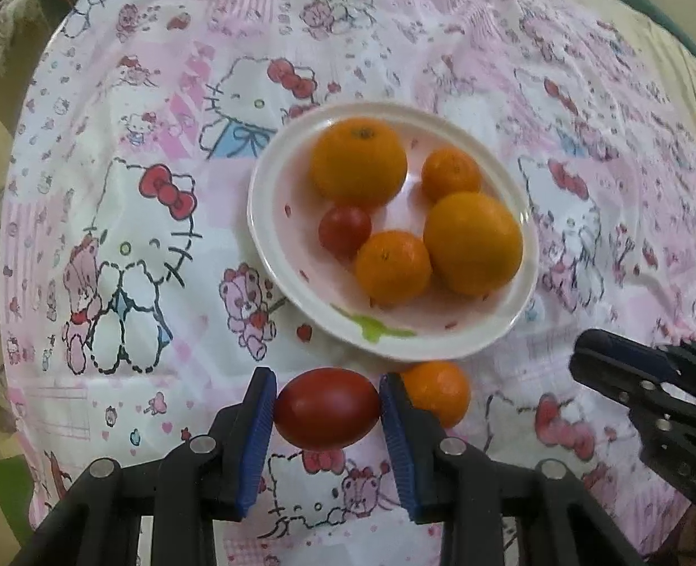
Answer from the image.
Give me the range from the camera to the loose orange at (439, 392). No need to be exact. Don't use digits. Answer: Six inches.
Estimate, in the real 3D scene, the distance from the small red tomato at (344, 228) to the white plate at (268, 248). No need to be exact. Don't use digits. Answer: Two inches.
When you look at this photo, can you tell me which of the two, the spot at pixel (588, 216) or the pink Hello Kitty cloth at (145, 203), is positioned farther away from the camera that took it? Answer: The spot at pixel (588, 216).
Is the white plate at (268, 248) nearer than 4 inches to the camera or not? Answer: No.
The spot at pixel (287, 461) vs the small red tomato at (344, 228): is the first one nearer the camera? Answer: Yes.
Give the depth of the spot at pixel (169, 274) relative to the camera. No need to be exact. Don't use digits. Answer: Seven inches.
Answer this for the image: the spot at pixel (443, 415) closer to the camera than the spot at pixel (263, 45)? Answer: Yes.
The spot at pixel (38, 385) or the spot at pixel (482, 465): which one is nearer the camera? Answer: The spot at pixel (482, 465).
